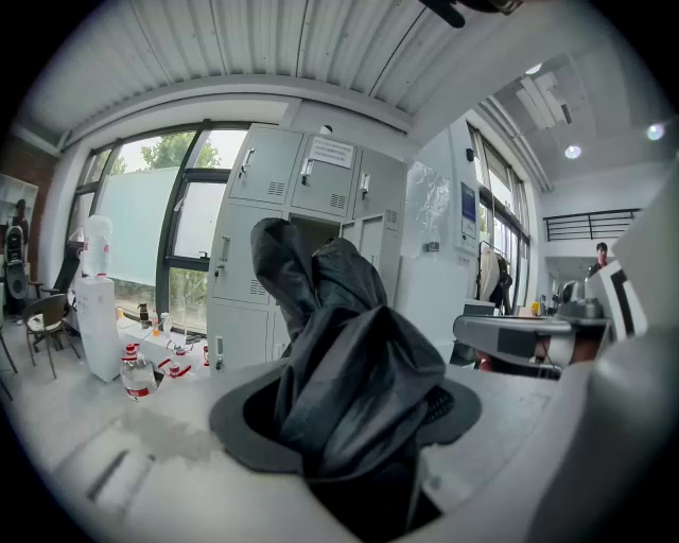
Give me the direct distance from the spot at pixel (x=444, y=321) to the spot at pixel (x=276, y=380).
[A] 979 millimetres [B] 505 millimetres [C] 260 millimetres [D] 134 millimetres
[A]
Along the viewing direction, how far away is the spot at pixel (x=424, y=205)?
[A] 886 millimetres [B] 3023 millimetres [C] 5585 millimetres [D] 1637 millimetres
[A]
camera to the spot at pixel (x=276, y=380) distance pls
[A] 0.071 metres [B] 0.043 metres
[A]
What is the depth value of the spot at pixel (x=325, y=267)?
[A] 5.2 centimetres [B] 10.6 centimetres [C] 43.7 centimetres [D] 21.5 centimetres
[B]
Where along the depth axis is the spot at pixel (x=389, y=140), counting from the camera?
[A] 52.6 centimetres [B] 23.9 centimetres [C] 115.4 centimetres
[C]
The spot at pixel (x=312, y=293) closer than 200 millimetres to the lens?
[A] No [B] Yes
[B]
